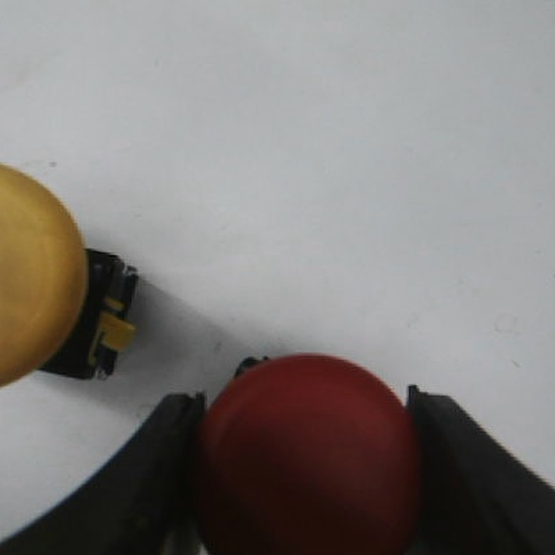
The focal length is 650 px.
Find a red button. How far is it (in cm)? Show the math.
Position in the image: (308, 452)
Opposite edges: (194, 480), (418, 480)
Span in the image = 418 − 194 = 224 px
True span ≈ 3.6 cm
Depth = focal length × true span ÷ span in the image = 650 × 3.6 ÷ 224 = 10.4 cm
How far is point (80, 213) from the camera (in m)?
0.182
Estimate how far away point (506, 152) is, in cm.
19.9
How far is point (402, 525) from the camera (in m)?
0.104
